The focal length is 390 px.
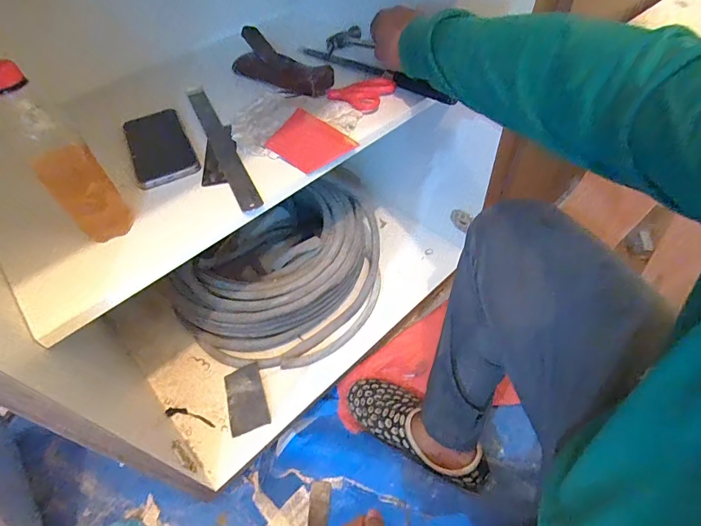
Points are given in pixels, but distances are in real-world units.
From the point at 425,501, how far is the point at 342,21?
0.869 meters

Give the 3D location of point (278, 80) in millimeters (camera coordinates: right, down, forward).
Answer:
(-114, -290, 625)

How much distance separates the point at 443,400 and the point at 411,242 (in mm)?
372

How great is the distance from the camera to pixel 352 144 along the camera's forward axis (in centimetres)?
51.5

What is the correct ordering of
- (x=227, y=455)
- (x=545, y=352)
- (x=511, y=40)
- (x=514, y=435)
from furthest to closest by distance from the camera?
(x=514, y=435)
(x=227, y=455)
(x=545, y=352)
(x=511, y=40)

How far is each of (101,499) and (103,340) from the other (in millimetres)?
279

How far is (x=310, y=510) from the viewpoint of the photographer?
67.2cm

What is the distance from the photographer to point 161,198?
48.7 cm

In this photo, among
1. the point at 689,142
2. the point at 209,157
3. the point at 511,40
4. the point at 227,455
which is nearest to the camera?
the point at 689,142

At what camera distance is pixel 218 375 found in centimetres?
73.0

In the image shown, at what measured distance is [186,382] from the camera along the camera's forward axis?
2.392 feet

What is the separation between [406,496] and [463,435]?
6.32 inches

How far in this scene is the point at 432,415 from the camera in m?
0.652

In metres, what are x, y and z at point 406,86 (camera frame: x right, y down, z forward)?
(0.083, -0.261, 0.583)

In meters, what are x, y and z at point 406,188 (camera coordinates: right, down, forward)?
(0.129, -0.172, 0.913)

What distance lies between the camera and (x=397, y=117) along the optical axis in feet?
1.869

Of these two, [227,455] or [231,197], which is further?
[227,455]

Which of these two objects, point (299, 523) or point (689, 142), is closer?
point (689, 142)

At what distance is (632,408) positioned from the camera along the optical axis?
277 millimetres

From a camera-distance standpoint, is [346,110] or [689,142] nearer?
[689,142]

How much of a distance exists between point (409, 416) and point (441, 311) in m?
0.230

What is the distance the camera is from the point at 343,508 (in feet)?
2.219

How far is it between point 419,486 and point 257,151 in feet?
1.977
